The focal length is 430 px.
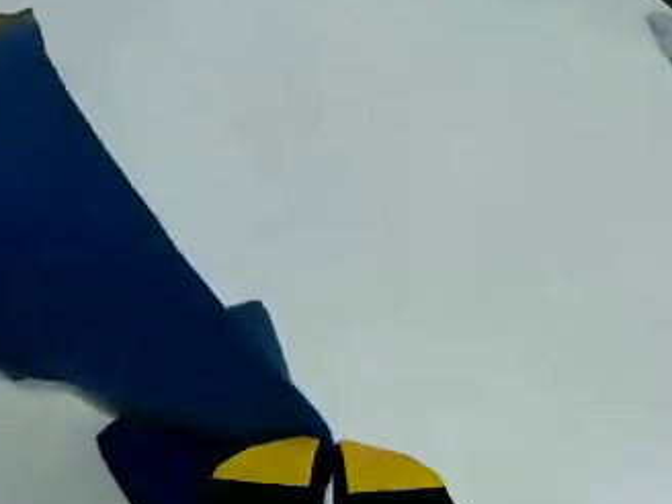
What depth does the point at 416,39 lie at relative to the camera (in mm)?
278

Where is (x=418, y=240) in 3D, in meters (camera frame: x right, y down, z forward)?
(0.041, -0.005, 0.210)

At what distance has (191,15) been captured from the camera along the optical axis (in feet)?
0.814

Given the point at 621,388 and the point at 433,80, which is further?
the point at 433,80

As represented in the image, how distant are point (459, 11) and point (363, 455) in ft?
1.115

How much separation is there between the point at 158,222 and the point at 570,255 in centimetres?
22.3

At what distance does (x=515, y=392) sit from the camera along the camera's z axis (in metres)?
0.188

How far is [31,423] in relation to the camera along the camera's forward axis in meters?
0.139

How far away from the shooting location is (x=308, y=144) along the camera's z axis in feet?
0.722

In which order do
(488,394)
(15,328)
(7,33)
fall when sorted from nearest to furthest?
(15,328)
(488,394)
(7,33)

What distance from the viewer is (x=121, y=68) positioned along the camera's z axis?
0.219 metres

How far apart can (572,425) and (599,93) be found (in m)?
0.279

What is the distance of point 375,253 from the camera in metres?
0.202

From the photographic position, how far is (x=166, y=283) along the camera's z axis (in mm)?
171

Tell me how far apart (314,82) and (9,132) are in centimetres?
18.0

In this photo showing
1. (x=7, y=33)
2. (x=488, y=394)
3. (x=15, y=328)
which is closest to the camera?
(x=15, y=328)

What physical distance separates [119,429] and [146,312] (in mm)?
49

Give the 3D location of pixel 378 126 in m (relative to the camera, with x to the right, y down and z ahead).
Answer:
(0.024, -0.070, 0.235)

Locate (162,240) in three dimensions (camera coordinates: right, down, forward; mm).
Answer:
(-77, -5, 181)

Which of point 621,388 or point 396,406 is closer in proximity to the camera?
point 396,406

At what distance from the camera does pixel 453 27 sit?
295 millimetres

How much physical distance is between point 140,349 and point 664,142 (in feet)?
1.437
